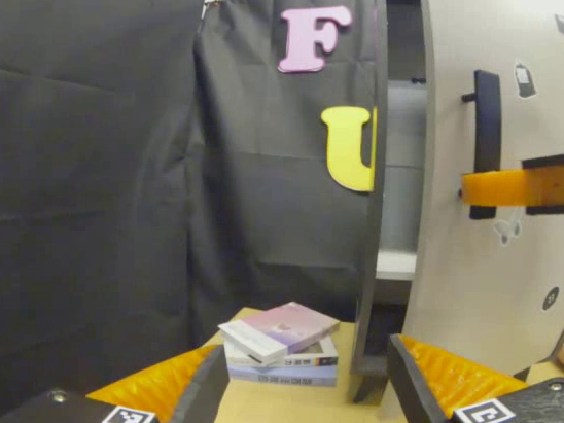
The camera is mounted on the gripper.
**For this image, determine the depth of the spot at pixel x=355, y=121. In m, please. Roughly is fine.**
Around 1.06 m

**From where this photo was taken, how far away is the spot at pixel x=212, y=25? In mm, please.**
Around 1183 mm

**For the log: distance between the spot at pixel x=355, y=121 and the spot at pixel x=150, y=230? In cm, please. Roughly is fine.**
Around 81 cm

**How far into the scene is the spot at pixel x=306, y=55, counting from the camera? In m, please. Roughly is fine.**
Around 1.13 m

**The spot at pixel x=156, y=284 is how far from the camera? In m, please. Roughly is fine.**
Around 1.09 m

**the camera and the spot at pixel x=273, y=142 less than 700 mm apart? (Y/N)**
N

